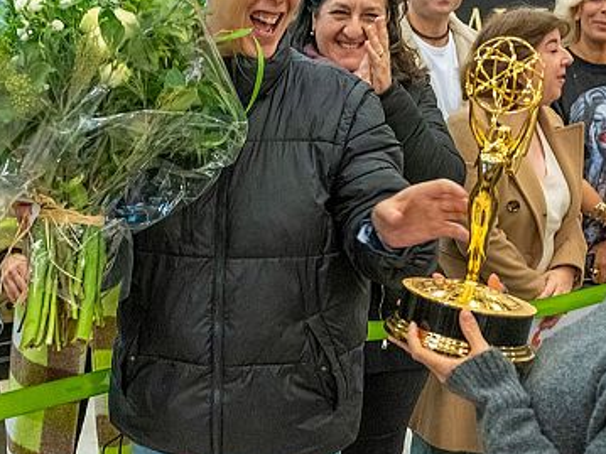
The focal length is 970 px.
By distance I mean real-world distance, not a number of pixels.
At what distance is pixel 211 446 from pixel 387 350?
75cm

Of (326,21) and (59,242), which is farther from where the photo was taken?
(326,21)

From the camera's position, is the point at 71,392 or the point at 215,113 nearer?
the point at 215,113

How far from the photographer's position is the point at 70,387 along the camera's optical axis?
1961 millimetres

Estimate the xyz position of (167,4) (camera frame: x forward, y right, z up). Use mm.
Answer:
(1478, -210, 345)

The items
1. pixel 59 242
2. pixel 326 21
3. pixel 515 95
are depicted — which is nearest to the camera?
pixel 59 242

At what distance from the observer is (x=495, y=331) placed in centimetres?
162

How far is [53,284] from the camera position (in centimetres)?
157

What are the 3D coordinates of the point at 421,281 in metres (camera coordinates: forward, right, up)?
(1.74, 0.20, -0.09)

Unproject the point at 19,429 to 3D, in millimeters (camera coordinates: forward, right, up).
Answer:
(2679, -808, -579)

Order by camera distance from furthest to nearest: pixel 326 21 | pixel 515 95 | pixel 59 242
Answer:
1. pixel 326 21
2. pixel 515 95
3. pixel 59 242

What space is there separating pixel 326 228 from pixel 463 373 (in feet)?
1.19

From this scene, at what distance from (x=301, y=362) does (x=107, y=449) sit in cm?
82

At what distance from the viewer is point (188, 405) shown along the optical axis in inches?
66.5

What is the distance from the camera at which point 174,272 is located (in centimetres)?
169

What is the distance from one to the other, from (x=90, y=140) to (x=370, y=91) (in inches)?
23.7

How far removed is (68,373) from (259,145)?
1.20 meters

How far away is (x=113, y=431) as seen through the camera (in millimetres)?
2468

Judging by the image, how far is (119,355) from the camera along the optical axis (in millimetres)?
1789

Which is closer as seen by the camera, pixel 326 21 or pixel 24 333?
pixel 24 333

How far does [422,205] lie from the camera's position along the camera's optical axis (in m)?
1.61

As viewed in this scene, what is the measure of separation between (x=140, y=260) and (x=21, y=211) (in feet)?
0.88

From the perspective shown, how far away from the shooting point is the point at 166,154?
1.58 meters
